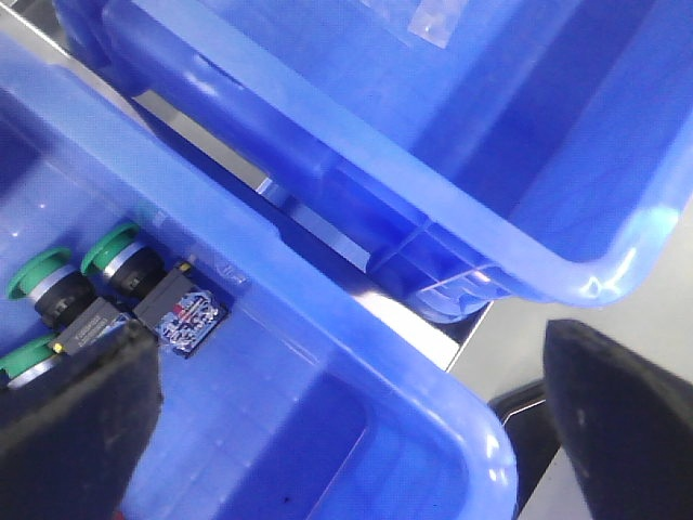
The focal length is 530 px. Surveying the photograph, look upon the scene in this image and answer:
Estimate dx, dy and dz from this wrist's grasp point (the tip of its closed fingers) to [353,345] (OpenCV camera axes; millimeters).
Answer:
(2, 0, 49)

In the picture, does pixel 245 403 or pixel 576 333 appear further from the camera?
pixel 245 403

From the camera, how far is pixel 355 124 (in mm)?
181

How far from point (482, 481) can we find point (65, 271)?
0.226 m

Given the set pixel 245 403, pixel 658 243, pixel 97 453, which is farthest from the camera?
pixel 245 403

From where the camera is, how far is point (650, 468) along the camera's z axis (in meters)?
0.081

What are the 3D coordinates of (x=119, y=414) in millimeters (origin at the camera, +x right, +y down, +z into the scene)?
(-42, 32, 98)

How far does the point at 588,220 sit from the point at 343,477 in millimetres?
188

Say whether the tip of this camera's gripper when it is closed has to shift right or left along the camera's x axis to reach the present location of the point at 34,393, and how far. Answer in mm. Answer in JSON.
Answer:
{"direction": "left", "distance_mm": 47}

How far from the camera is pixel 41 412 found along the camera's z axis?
7.6cm

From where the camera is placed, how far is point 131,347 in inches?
4.01

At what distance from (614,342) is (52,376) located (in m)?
0.099

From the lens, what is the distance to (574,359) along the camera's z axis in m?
0.103

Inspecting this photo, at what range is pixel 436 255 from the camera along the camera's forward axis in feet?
0.726

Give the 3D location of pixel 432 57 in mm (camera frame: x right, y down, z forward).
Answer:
(60, -126, 373)

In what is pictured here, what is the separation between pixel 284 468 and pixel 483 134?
0.246m

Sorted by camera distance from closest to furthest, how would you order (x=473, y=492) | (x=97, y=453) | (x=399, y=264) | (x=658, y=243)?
(x=97, y=453)
(x=473, y=492)
(x=658, y=243)
(x=399, y=264)

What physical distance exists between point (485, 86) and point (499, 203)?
3.36 inches

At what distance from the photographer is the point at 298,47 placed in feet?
1.167

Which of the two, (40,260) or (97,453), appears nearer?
(97,453)

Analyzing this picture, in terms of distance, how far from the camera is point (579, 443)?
102 mm

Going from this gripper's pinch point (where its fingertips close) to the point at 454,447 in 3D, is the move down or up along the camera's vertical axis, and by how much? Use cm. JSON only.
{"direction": "down", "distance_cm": 3.2}

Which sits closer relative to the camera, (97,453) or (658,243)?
(97,453)

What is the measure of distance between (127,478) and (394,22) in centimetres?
34.4

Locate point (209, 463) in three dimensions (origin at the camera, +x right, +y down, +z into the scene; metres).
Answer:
(-0.077, 0.125, 0.299)

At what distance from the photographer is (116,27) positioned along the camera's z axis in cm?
19.8

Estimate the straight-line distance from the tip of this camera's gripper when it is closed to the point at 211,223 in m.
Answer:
0.076
